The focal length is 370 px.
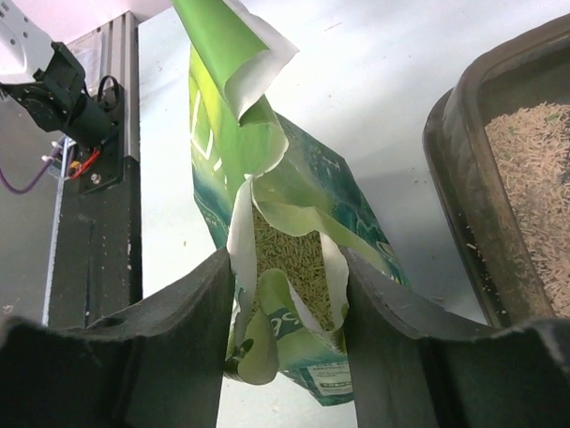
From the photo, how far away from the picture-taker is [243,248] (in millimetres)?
127

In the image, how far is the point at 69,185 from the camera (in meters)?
0.541

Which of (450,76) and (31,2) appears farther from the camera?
(31,2)

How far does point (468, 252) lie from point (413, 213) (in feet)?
0.313

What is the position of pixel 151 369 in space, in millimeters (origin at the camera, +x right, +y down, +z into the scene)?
(-22, 26, 61)

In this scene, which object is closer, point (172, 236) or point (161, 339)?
point (161, 339)

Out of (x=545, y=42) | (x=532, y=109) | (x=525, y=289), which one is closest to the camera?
(x=525, y=289)

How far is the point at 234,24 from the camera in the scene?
12.8 centimetres

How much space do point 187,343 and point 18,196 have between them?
639 mm

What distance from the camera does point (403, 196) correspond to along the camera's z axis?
35.9cm

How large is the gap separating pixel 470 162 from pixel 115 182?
44.2cm

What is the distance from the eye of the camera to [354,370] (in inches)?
4.47

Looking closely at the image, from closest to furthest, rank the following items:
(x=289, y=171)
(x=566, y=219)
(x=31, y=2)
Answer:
(x=289, y=171), (x=566, y=219), (x=31, y=2)

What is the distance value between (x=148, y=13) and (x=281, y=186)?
724 millimetres

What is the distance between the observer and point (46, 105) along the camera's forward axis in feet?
1.458

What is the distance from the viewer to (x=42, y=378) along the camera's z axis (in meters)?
0.039

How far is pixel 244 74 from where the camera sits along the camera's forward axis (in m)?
0.126

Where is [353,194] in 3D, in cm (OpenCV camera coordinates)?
(5.1, -1.4, 27.4)

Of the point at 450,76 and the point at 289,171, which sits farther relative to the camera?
the point at 450,76

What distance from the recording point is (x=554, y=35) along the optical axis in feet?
0.835

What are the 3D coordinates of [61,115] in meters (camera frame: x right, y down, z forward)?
(-0.287, -0.126, 0.468)

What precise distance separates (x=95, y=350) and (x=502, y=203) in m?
0.246

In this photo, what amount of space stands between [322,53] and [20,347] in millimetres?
506
